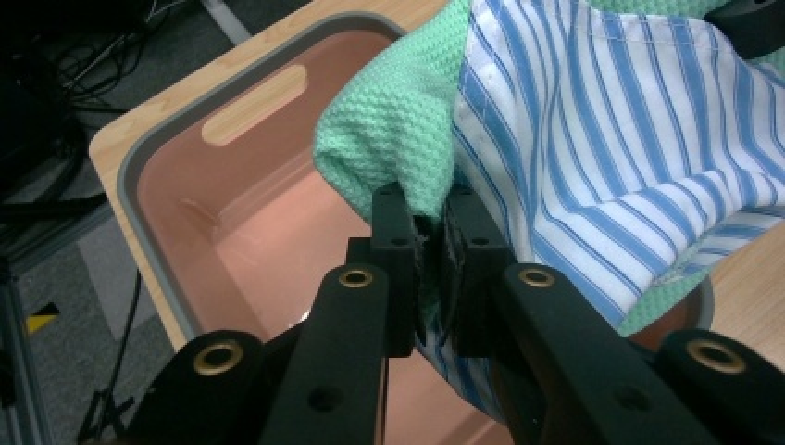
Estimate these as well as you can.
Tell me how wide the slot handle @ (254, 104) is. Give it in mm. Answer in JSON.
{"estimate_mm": 22}
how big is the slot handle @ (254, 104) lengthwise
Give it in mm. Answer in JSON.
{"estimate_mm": 83}
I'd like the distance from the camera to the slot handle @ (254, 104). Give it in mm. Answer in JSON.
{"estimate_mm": 274}
